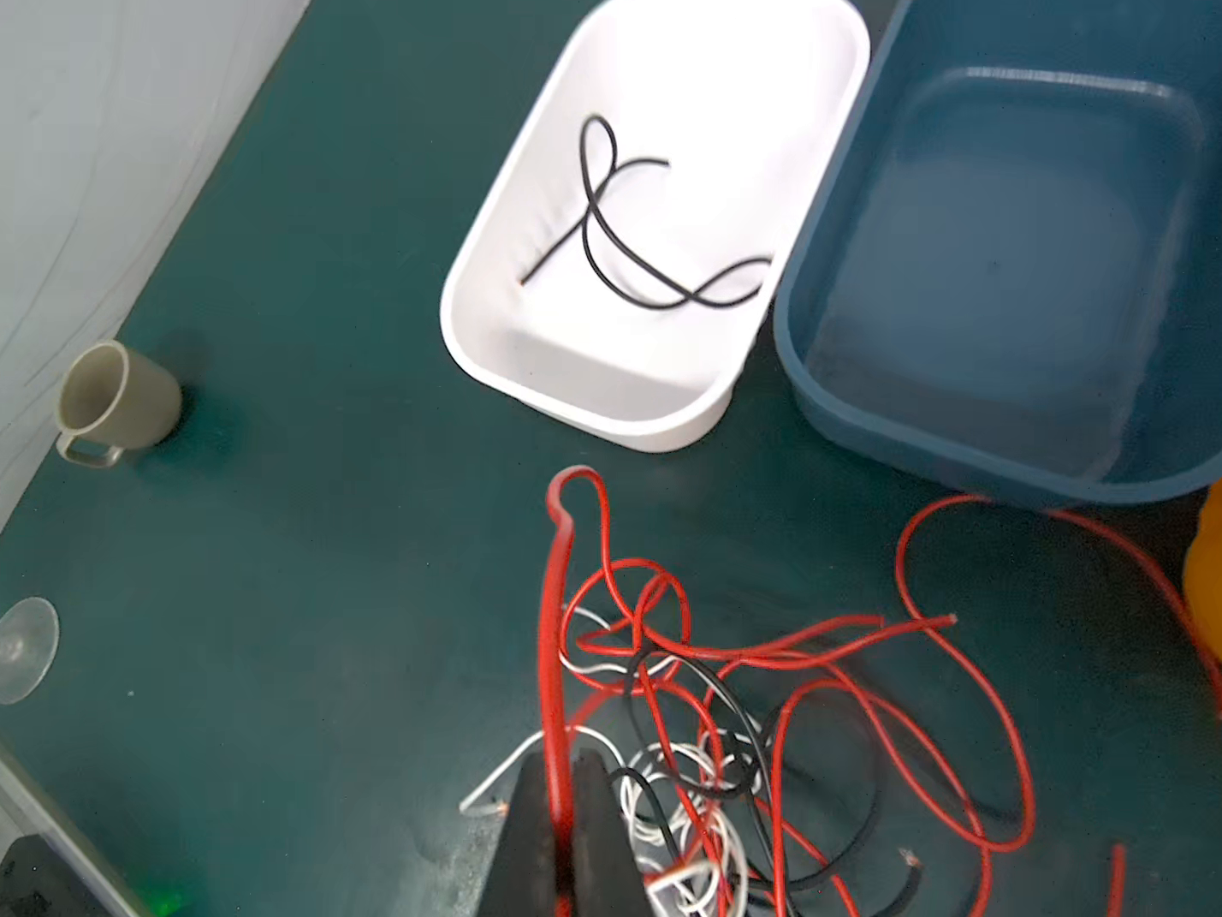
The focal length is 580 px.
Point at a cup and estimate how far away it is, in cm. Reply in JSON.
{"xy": [121, 393], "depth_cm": 38.7}
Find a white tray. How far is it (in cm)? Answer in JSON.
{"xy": [720, 68], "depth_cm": 34.9}
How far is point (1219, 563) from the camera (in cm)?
20.6
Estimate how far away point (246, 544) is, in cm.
38.6
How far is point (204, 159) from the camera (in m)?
0.546
